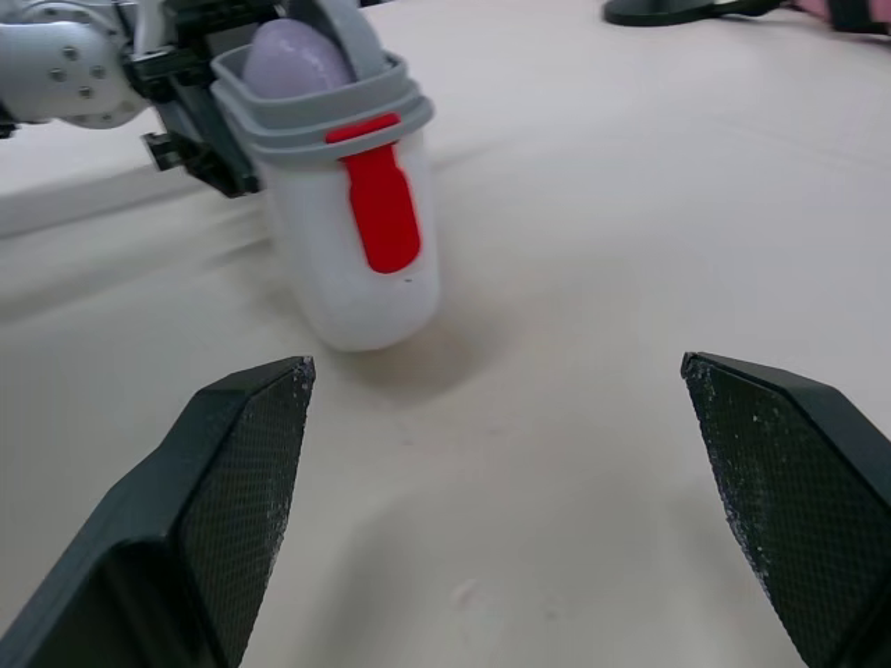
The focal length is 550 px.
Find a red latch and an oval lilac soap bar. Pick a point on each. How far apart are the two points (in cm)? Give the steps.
Red latch: at (382, 202), depth ≈ 14.1 cm
Oval lilac soap bar: at (295, 61), depth ≈ 13.2 cm
Offset in the image plane ≈ 3.8 cm
Depth offset = 14.1 − 13.2 = 0.9 cm
Straight-line distance = √(offset in the image plane² + depth offset²) = √(3.8² + 0.9²) = 3.9 cm
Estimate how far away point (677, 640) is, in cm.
8.8
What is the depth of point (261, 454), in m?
0.075
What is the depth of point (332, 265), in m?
0.148
